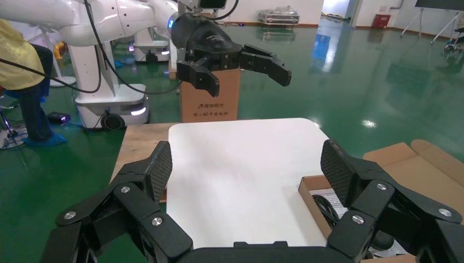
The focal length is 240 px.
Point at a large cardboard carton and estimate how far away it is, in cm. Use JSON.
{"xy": [203, 108], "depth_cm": 182.7}
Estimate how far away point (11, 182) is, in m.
1.79
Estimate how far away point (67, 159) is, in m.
2.01
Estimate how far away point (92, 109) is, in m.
2.32
